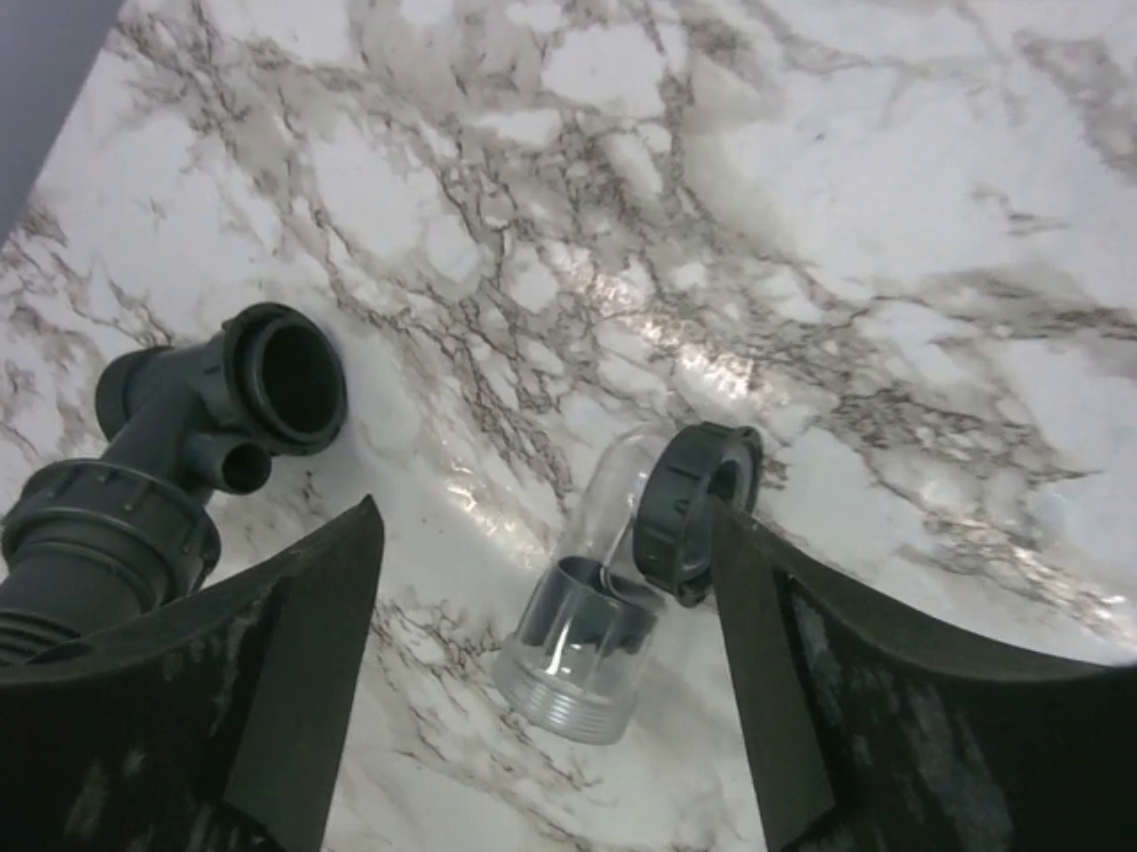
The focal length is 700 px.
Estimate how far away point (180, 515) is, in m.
0.243
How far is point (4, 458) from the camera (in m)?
0.404
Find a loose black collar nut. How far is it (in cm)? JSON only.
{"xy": [697, 512], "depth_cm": 23.2}
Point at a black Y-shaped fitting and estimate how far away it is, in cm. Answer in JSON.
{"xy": [238, 400], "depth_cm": 27.8}
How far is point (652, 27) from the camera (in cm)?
29.5
